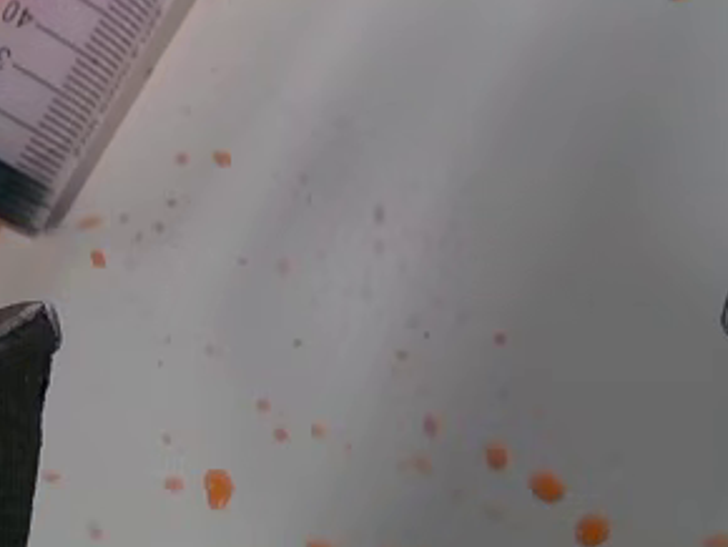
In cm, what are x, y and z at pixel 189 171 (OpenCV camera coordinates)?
(-3.7, -2.2, 21.1)

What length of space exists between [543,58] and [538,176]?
0.025 meters

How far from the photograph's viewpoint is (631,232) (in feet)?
0.621

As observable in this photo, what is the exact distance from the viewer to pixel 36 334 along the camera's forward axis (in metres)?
0.094

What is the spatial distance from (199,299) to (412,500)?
0.195 ft

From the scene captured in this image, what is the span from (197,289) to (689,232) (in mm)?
97

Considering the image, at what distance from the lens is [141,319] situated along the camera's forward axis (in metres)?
0.205

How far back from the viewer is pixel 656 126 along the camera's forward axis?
0.633ft

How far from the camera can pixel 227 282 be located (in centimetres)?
20.4

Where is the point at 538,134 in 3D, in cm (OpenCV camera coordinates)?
(3.4, -2.7, 19.8)

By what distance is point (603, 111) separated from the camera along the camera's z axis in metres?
0.196

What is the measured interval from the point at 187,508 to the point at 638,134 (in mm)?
114

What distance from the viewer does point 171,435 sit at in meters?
0.198

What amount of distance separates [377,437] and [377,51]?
0.080m

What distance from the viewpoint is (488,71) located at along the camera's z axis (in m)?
0.203

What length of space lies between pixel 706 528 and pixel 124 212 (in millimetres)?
130

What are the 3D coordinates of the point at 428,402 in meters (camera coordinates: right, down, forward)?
(0.012, 0.025, 0.190)

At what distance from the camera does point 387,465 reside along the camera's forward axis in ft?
0.619
